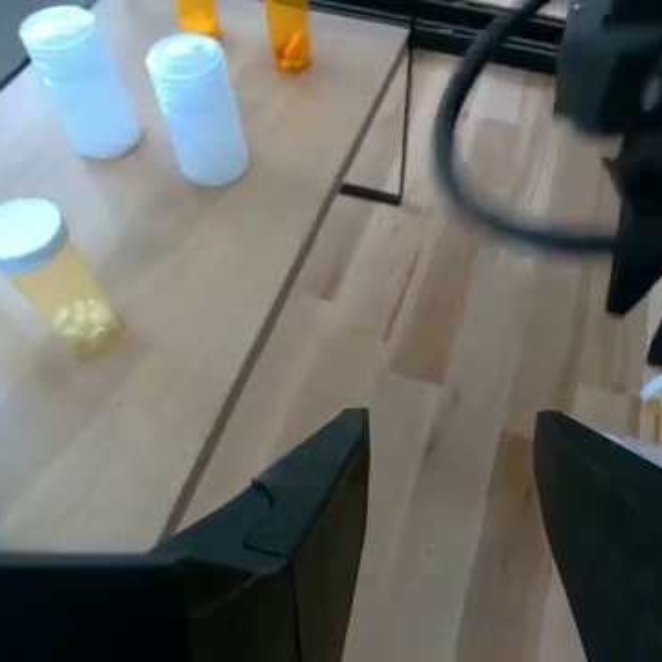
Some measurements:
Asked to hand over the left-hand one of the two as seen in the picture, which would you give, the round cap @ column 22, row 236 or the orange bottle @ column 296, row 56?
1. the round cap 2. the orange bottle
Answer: 1
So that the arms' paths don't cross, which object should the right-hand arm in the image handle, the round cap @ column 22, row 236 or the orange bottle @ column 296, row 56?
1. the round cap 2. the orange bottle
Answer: 2
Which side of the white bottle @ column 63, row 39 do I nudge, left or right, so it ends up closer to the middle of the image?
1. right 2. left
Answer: 2
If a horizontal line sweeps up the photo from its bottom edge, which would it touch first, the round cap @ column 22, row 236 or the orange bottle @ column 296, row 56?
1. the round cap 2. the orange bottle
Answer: 1
